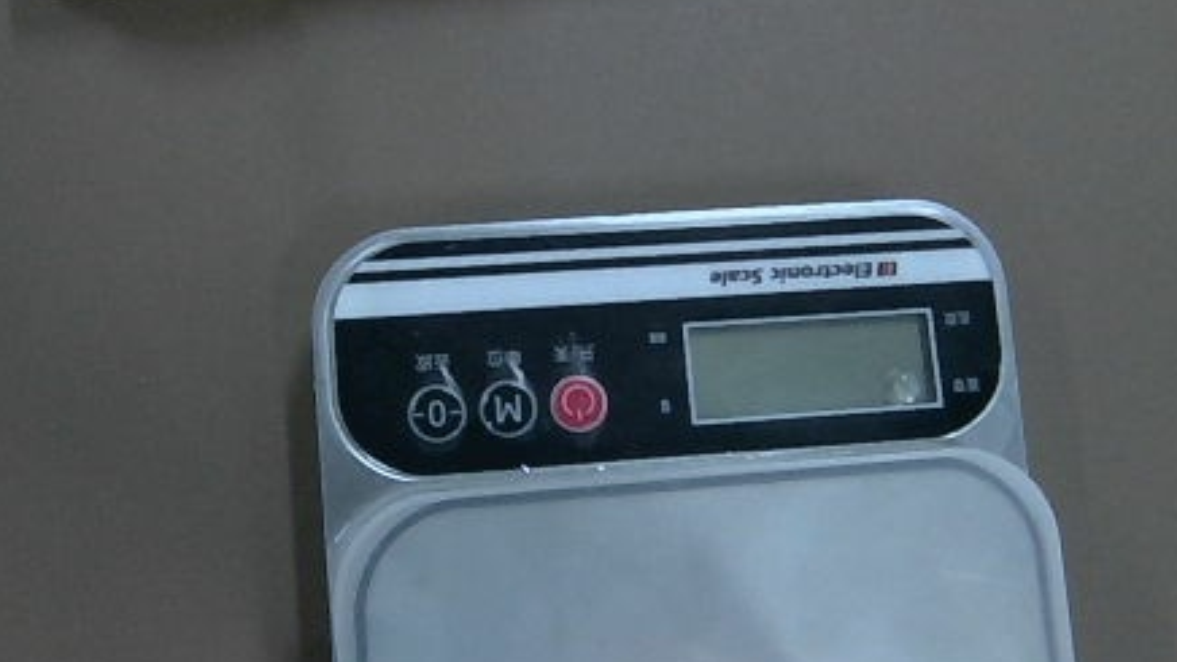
(1) Exceeds 0.3 inches in width: the LCD display?
Solution: Yes.
(2) what length is the LCD display
Measure in inches.
Solution: Maybe 2.1 inches.
(3) How far into the scene is the LCD display, counting from the camera, in inches?
Solution: 10.3 inches or so.
